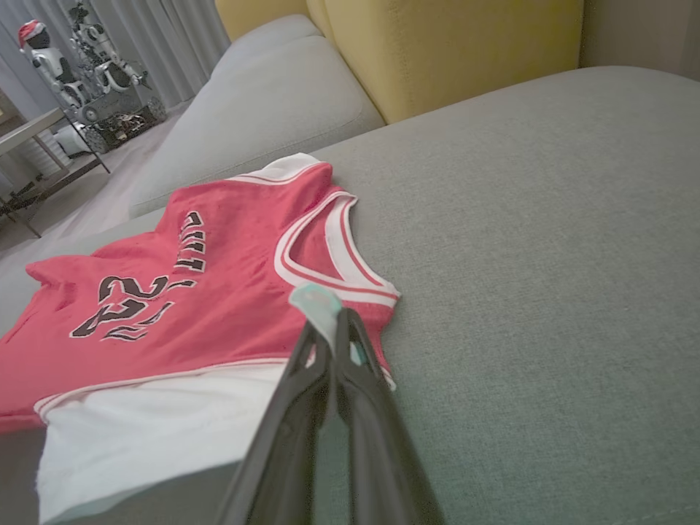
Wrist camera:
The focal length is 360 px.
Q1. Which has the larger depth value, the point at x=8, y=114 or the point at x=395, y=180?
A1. Probably the point at x=8, y=114.

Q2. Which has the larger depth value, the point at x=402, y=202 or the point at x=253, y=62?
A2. Probably the point at x=253, y=62.

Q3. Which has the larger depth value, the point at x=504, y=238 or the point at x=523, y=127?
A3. Probably the point at x=523, y=127.

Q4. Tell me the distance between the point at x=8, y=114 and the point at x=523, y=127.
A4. Around 343.8 cm.

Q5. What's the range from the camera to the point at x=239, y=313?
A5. The depth is 23.8 cm.

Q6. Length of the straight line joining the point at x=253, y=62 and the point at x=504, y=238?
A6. 131.4 cm

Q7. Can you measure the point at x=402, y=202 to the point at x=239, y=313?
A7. Around 17.6 cm.

